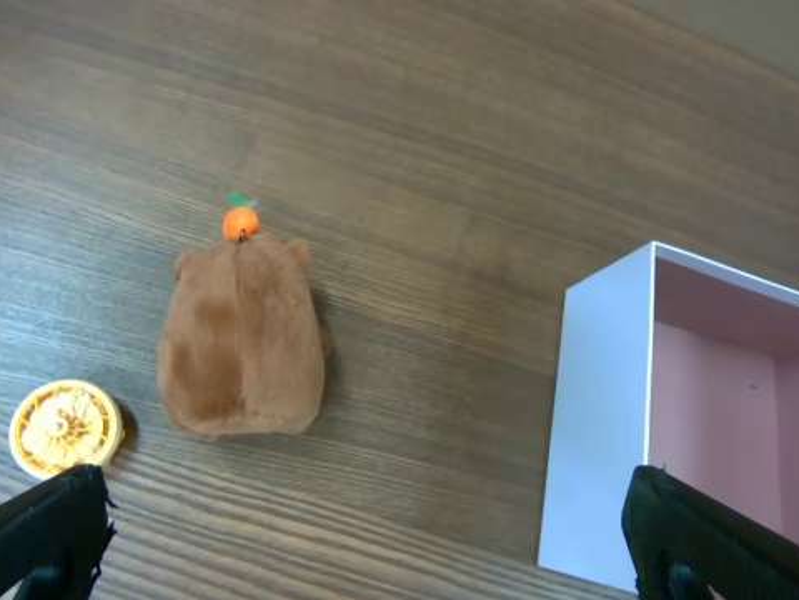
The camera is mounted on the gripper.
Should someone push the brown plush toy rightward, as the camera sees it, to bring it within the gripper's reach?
Yes
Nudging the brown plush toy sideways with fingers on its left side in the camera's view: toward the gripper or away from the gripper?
Toward the gripper
